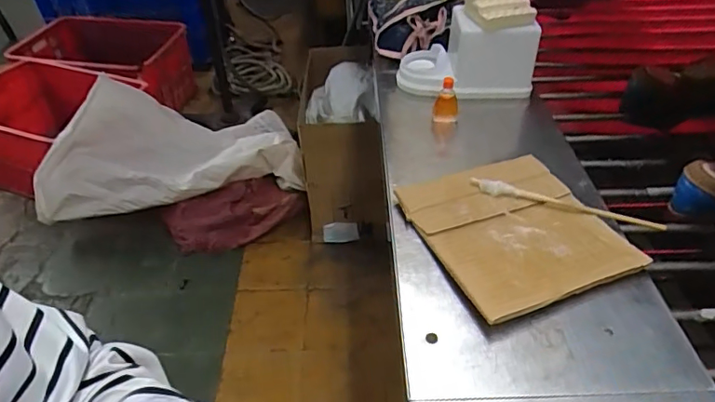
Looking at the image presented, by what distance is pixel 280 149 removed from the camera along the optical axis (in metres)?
1.705

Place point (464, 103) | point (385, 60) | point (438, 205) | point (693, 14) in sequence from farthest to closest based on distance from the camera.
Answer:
point (693, 14) → point (385, 60) → point (464, 103) → point (438, 205)

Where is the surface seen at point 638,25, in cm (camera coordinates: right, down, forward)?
(61.0, -38.2, 113.7)

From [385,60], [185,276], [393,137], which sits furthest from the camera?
[185,276]

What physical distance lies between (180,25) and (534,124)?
1828 mm

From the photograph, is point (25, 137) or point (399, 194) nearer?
point (399, 194)

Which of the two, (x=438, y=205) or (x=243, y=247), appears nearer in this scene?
(x=438, y=205)

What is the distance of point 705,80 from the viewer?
0.777 metres

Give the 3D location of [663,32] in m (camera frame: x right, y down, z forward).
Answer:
(0.656, -0.363, 1.122)

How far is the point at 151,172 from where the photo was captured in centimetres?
160.4

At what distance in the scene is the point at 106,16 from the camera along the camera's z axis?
2317 mm

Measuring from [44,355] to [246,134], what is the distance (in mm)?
1674

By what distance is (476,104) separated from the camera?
761mm

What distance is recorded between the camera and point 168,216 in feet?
5.440

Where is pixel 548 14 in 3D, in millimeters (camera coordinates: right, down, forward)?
(418, -407, 1141)

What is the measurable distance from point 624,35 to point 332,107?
2.592ft

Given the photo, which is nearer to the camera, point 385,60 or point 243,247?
point 385,60

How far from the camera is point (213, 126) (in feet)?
6.598

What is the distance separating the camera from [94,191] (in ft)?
5.238

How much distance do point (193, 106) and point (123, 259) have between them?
0.939m

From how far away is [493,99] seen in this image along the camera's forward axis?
0.764 m

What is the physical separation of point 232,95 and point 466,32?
1800 millimetres

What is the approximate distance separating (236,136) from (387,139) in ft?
4.303
